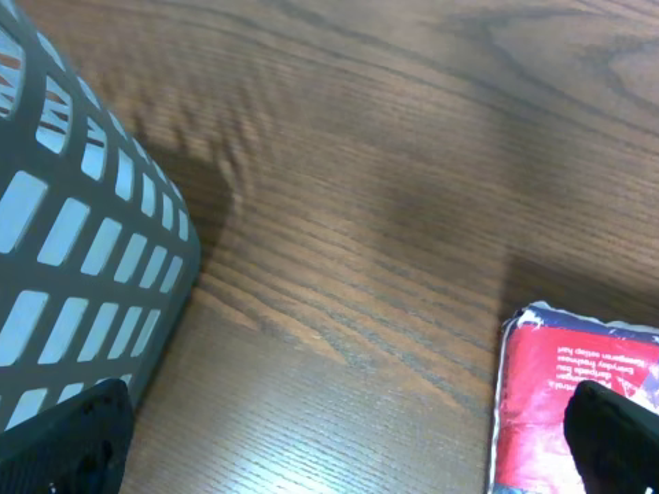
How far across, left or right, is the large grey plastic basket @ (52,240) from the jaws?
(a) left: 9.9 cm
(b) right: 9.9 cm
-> (a) left: 9.9 cm
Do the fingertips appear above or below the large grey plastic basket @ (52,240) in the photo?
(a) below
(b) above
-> (a) below
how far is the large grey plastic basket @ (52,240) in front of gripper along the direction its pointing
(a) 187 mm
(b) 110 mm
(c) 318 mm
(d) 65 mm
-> (d) 65 mm
